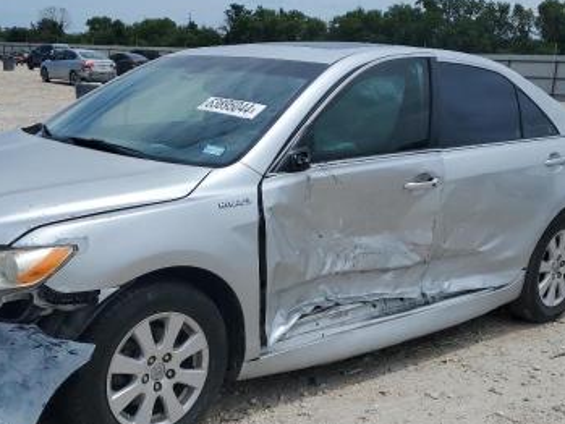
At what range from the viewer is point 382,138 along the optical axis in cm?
466

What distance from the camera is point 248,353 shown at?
4020mm

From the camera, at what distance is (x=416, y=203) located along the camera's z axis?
15.6 ft

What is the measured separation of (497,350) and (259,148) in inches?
86.9

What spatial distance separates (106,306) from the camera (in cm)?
341

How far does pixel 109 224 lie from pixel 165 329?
0.50 meters

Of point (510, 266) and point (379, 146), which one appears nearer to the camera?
point (379, 146)

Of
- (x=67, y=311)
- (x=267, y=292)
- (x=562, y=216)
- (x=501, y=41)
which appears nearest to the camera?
(x=67, y=311)

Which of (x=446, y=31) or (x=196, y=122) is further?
(x=446, y=31)

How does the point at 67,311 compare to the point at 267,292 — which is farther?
the point at 267,292

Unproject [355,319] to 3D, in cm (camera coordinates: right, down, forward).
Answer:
(35, 53, 452)

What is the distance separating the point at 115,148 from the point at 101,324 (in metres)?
1.17

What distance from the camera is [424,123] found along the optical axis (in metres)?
4.92

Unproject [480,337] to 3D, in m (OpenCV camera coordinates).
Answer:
(1.20, 0.77, 5.68)

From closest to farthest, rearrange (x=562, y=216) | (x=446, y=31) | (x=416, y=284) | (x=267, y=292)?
(x=267, y=292), (x=416, y=284), (x=562, y=216), (x=446, y=31)

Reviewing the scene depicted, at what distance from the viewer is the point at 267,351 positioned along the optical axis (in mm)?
4095

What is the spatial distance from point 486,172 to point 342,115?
1134 mm

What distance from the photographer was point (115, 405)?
3.52m

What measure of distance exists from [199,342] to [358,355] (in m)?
1.28

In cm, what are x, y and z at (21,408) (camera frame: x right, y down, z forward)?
(-94, 71, 320)

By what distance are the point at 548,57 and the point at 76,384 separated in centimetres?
4505

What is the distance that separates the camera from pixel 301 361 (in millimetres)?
4274

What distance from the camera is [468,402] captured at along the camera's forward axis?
464cm
